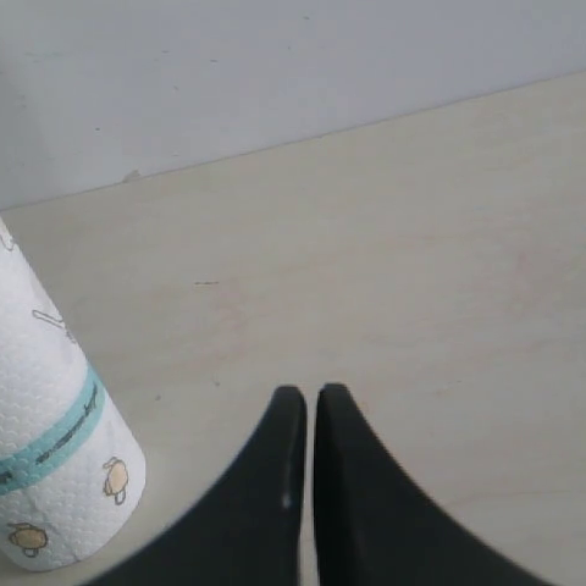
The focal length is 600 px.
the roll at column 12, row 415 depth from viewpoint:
261 millimeters
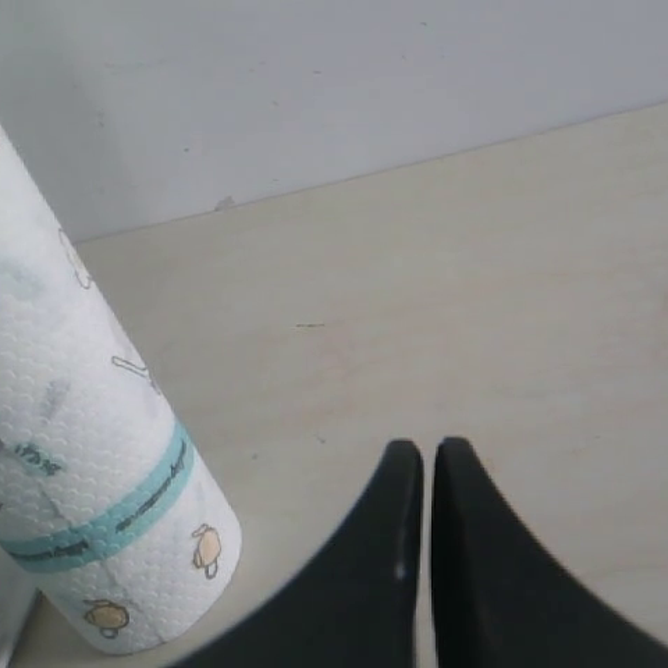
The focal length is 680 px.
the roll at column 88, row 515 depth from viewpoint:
266 millimeters
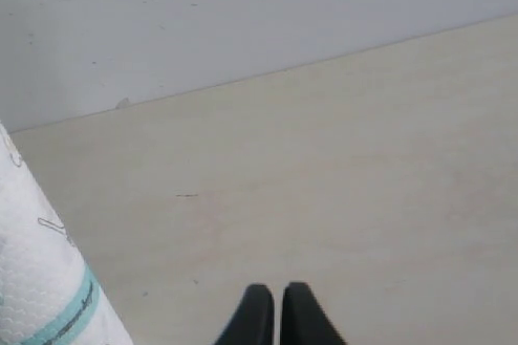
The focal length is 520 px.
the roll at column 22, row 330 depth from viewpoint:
265 millimeters
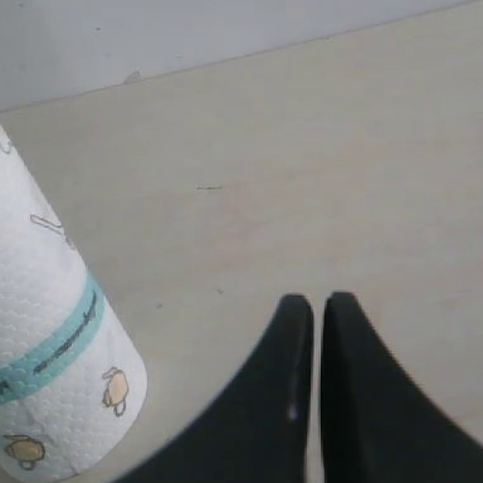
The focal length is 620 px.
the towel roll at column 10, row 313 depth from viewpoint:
260 millimeters
